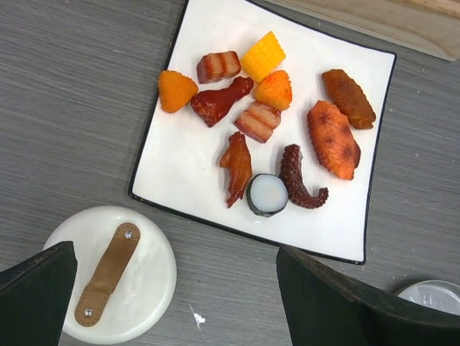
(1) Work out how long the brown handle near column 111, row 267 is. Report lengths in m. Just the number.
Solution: 0.082
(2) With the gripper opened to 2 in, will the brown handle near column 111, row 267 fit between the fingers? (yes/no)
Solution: yes
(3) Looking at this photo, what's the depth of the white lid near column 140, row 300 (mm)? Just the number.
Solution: 261
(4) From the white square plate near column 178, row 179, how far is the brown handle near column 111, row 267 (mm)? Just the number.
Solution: 92
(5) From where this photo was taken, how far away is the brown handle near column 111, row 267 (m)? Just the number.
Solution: 0.242
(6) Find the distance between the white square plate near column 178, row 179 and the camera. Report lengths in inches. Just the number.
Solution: 11.2
